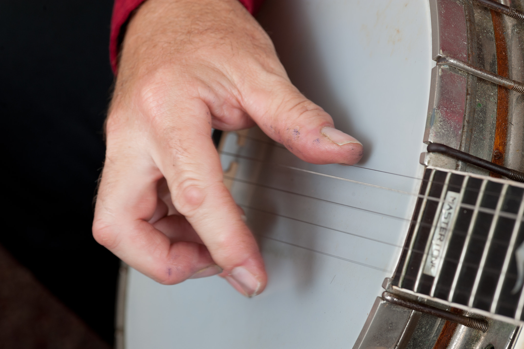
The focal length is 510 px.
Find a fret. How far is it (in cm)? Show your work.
Location: (467, 239)
Edges: (448, 300), (485, 179)
Size in the image = sqrt((485 - 448)^2 + (300 - 179)^2) = 127 px
Real size: about 5.3 cm
Depth = focal length * real size / size in the image = 510 * 5.3 / 127 = 21.3 cm
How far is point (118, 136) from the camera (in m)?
0.310
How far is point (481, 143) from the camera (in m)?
0.239
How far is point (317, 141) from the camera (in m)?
0.259
